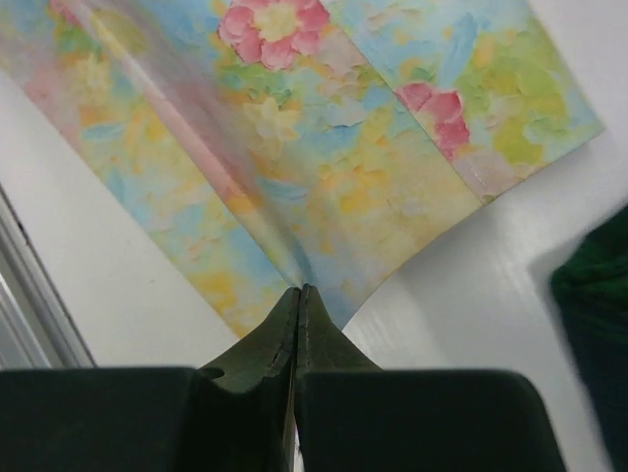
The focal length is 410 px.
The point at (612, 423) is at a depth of 19.3 centimeters.
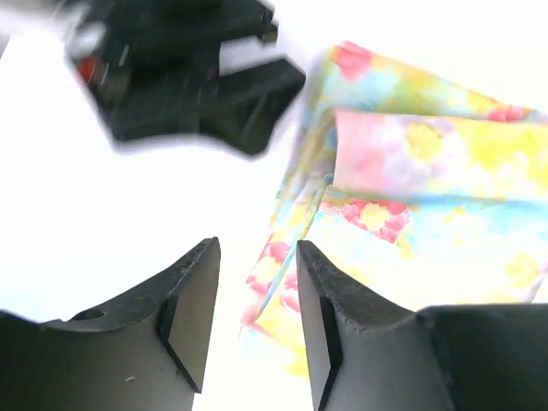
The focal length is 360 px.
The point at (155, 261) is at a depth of 30.4 centimeters.
